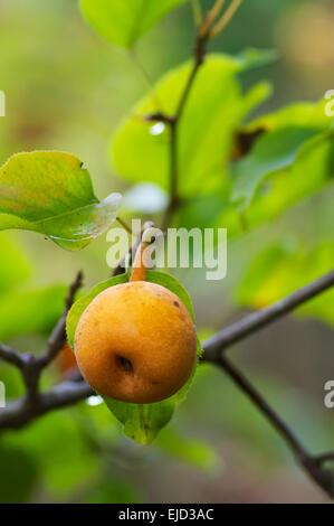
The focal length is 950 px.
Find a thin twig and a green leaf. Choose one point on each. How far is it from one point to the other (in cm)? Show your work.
Thin twig: at (59, 328), depth ≈ 43.8 cm
Green leaf: at (127, 412), depth ≈ 38.4 cm
Offset across the image ≈ 4.5 cm
Depth offset = 43.8 - 38.4 = 5.4 cm
Straight-line distance = √(offset across the image² + depth offset²) = √(4.5² + 5.4²) = 7.0 cm
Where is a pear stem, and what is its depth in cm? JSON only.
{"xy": [140, 264], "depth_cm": 37.1}
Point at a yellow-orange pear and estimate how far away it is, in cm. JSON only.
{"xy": [136, 343], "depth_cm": 33.2}
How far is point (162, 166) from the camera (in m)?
0.588
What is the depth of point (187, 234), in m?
0.569
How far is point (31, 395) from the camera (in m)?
0.479
